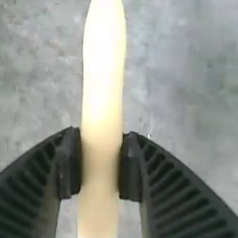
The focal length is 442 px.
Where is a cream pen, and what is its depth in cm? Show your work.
Pixel: (103, 57)
Opposite edges: (81, 139), (122, 140)
Size in pixels = sqrt((122 - 81)^2 + (140 - 139)^2) = 41 px
Physical size ≈ 1.2 cm
Distance = focal length * physical size / size in pixels = 442 * 1.2 / 41 = 12.9 cm
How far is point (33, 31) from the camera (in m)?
0.18
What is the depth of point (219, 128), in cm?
18.0
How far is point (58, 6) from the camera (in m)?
0.17
